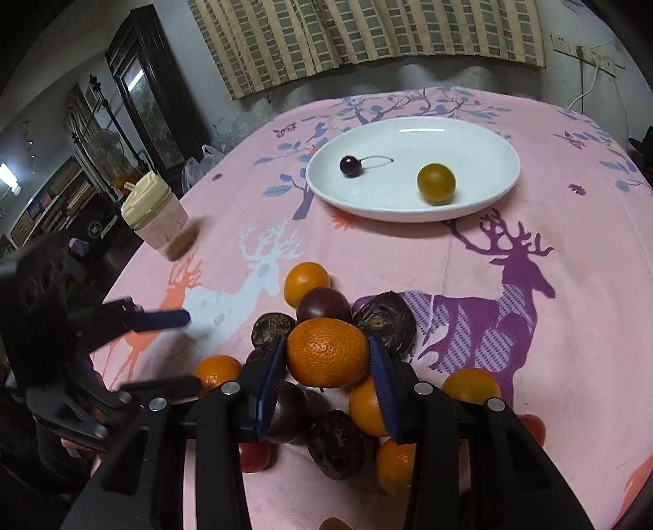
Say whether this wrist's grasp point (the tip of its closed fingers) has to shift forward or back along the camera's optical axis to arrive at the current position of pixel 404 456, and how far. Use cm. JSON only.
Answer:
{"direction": "back", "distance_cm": 3.9}

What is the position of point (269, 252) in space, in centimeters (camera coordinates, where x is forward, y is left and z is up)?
(25.4, 6.0, 2.6)

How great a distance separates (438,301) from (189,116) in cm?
166.6

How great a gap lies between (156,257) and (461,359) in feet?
1.410

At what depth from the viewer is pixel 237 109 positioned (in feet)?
3.677

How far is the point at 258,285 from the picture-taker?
9.10 inches

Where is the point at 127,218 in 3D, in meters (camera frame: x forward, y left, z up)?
(0.250, 0.268, 0.080)

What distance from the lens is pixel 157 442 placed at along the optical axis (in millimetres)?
46

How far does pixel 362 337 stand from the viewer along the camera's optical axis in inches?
4.50

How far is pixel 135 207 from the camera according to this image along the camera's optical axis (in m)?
0.243

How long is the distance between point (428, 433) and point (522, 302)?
14.2 cm

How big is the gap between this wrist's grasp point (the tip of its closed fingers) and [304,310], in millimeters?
38

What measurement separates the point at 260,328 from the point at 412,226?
0.157 m

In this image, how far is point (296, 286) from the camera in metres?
0.181

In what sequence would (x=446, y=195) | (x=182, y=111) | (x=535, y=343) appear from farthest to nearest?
(x=182, y=111), (x=446, y=195), (x=535, y=343)

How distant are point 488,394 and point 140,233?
0.398 m

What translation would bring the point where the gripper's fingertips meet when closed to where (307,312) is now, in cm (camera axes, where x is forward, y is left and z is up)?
(2.9, 1.4, 1.5)

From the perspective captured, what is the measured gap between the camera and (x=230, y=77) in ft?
2.881

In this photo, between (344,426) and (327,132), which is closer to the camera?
(344,426)

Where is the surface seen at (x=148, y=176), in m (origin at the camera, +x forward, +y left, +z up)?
(0.264, 0.251, 0.141)

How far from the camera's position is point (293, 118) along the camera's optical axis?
540 millimetres

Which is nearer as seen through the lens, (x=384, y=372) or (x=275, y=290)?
(x=384, y=372)

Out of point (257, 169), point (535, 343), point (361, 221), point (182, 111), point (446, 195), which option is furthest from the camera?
point (182, 111)

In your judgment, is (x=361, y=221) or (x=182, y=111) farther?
(x=182, y=111)

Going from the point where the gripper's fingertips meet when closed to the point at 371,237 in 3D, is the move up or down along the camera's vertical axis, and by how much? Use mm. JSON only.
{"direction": "up", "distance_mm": 73}

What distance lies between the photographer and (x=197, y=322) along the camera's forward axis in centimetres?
22.7

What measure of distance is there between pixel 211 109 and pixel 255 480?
1696 millimetres
